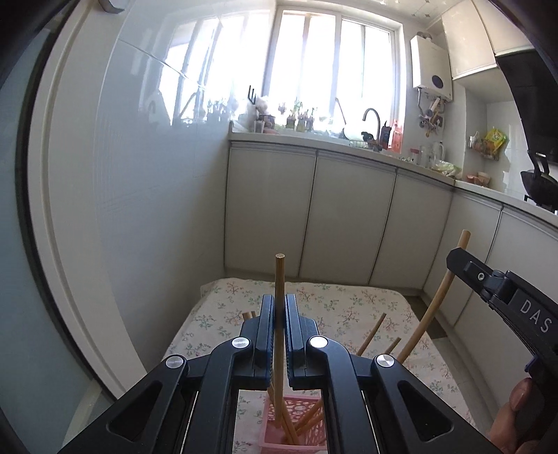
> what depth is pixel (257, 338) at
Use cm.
Around 8.4 cm.
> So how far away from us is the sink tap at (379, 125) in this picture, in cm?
116.2 cm or so.
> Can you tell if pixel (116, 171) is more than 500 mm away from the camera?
No.
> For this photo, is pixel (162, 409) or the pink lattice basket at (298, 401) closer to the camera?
Pixel (162, 409) is closer to the camera.
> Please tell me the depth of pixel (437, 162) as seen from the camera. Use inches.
Somewhere near 43.8 in.
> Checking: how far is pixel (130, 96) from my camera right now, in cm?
Somewhere near 25.2 cm.
